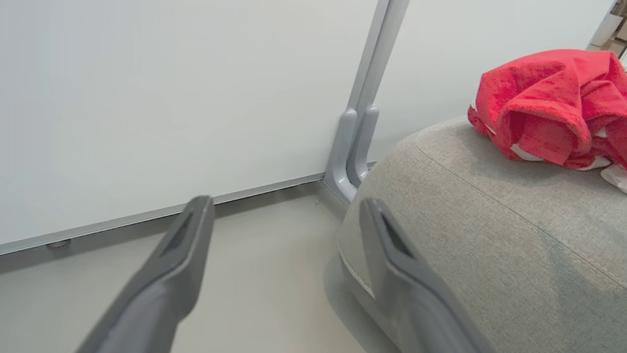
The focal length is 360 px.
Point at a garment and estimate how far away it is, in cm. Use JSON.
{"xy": [560, 111], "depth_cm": 34.9}
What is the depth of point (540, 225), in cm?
37.0
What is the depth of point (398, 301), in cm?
8.2
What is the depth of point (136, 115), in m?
0.531
